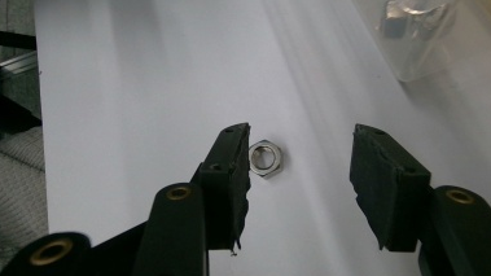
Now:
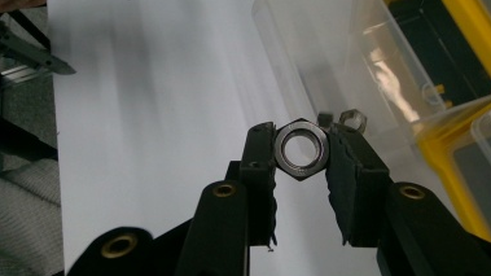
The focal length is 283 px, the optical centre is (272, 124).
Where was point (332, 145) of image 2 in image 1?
on the gripper
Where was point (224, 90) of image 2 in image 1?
[247, 8]
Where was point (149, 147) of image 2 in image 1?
[154, 81]
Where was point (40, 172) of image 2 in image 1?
[29, 139]
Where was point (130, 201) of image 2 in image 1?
[131, 148]
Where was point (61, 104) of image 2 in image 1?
[44, 41]
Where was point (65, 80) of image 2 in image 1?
[49, 15]
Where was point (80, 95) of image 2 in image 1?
[68, 29]
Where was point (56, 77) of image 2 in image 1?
[38, 12]
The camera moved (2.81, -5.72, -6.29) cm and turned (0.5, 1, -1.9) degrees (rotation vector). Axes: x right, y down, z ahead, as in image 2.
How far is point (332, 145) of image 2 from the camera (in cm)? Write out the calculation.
Same point in image 1: it moves with the camera, so can't triangulate
Estimated depth ~ 9.4 cm
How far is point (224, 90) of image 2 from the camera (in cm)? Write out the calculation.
Same point in image 1: (247, 8)
Lens distortion: small
With the camera's turn undone = (247, 8) rotated by (-0.5, -1, 1.9) degrees = (246, 10)
Shift in y = 10 - 90 = -80 px
Pixels from centre = 10 - 124 = -114 px
Depth = (focal length * move down - pixels from centre * move ahead) / shift = (283 * (-5.72) - (-114) * (-6.29)) / (-80) = (-1618.76 - 717.06) / (-80) = -2335.82 / (-80) = 29.2 cm
